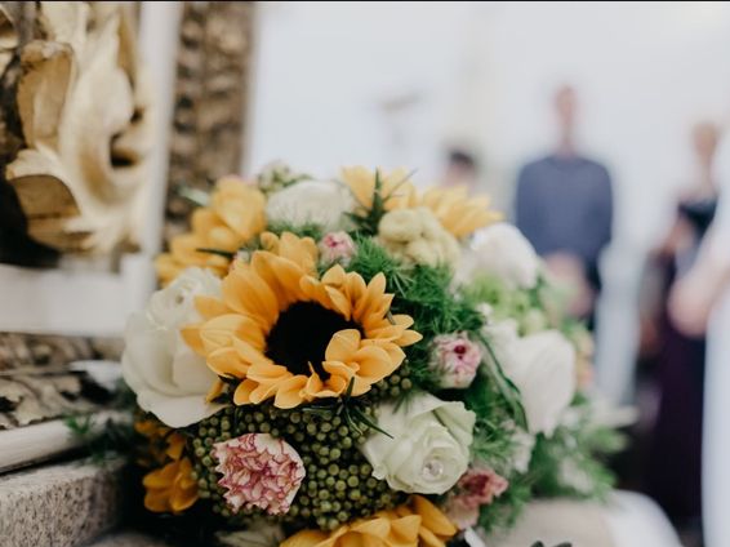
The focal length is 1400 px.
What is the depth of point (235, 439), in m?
0.731
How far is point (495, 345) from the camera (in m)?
0.820
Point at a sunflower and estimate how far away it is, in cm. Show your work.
Location: (298, 328)
Edges: (185, 328), (419, 338)
Size in the image = √((419 - 185)² + (338 - 328)²) = 234 px
True size ≈ 12.5 cm
Depth = focal length · true size / size in the image = 1400 · 12.5 / 234 = 74.8 cm
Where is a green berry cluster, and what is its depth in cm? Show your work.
Location: (319, 454)
Edges: (195, 431), (404, 498)
Size in the image = √((404 - 195)² + (498 - 431)²) = 219 px
True size ≈ 11.6 cm
Depth = focal length · true size / size in the image = 1400 · 11.6 / 219 = 74.2 cm
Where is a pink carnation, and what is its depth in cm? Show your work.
Location: (258, 472)
Edges: (212, 453), (297, 488)
Size in the image = √((297 - 212)² + (488 - 453)²) = 92 px
True size ≈ 4.8 cm
Depth = focal length · true size / size in the image = 1400 · 4.8 / 92 = 73.0 cm
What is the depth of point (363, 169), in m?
0.856
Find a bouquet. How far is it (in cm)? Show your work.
Location: (359, 377)
Edges: (127, 334), (614, 435)
Size in the image = √((614 - 127)² + (435 - 334)²) = 497 px
True size ≈ 27.7 cm
Depth = focal length · true size / size in the image = 1400 · 27.7 / 497 = 78.0 cm
